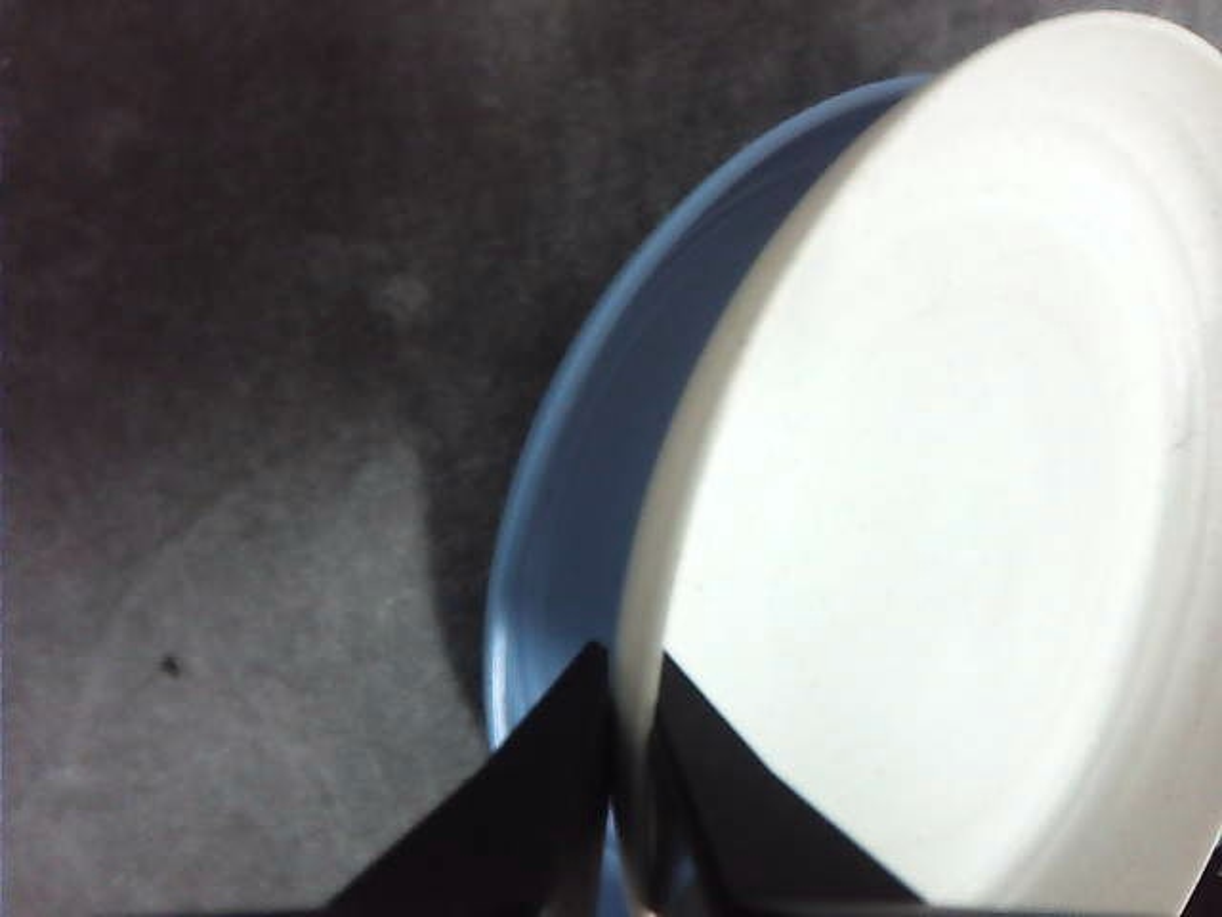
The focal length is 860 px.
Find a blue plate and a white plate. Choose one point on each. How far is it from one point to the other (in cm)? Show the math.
Blue plate: pixel (621, 377), depth: about 16.2 cm
White plate: pixel (927, 553), depth: about 17.0 cm
Gap across the image: about 6.9 cm
Depth gap = 17.0 - 16.2 = 0.8 cm
Total distance = sqrt(gap across the image^2 + depth gap^2) = sqrt(6.9^2 + 0.8^2) = 6.9 cm
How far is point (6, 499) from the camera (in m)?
0.122
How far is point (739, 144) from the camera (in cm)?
17.2
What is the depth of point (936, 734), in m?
0.183
